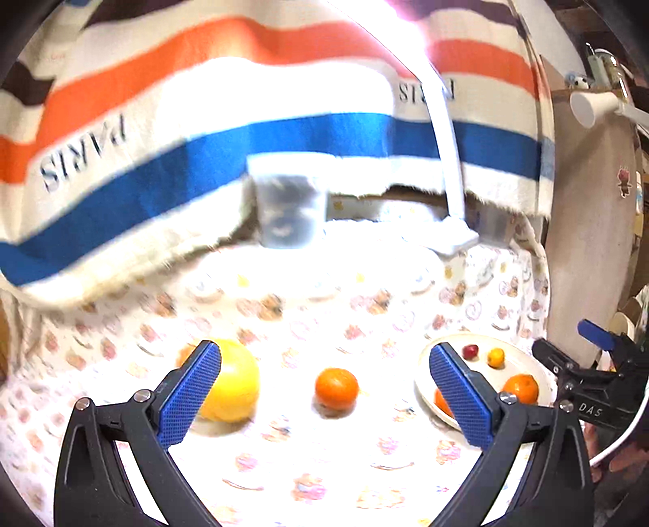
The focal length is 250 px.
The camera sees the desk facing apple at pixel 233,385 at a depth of 0.192 meters.
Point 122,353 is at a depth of 0.247 meters.
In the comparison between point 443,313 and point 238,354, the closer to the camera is point 238,354.
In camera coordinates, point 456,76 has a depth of 0.235 meters.
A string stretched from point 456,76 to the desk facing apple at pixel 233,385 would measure 0.465 meters.
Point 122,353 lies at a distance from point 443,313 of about 0.465 meters.
